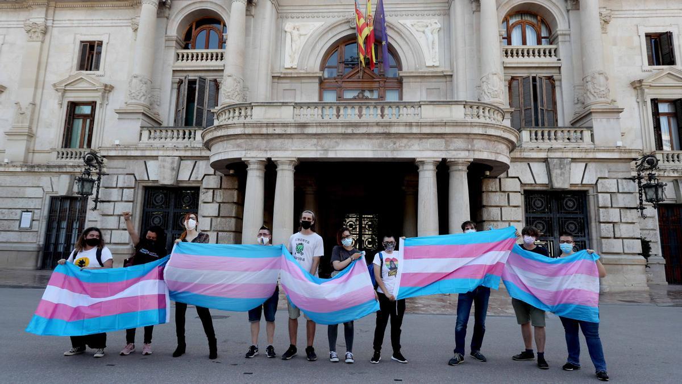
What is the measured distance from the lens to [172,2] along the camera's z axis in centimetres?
2223

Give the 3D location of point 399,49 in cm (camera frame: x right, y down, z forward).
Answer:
(295, -713, 2114)

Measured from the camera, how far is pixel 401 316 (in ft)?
20.8

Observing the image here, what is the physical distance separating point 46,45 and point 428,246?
26.1 meters

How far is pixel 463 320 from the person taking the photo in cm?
635

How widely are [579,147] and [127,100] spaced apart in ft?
68.2

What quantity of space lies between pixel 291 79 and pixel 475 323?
17.2 m

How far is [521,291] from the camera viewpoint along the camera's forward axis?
6.55m

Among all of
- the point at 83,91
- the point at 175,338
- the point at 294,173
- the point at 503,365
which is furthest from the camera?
the point at 83,91

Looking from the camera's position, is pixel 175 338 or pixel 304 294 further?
pixel 175 338

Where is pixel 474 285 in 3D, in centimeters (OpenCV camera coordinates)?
(209, 147, 661)

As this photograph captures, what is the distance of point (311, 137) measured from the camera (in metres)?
15.3

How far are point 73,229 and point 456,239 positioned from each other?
2185 centimetres

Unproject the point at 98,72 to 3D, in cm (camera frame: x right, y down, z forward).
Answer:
(-1328, -652, 2303)

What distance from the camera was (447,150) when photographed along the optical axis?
49.1ft

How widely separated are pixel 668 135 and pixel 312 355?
75.6 ft

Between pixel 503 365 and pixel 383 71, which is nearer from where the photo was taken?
pixel 503 365

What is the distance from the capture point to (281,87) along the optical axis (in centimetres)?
2116

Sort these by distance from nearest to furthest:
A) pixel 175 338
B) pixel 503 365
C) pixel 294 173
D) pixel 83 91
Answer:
pixel 503 365 < pixel 175 338 < pixel 294 173 < pixel 83 91

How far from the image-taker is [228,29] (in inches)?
800

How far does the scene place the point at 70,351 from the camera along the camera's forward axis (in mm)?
6230

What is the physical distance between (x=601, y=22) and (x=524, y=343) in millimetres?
20362

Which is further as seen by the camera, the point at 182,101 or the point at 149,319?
the point at 182,101
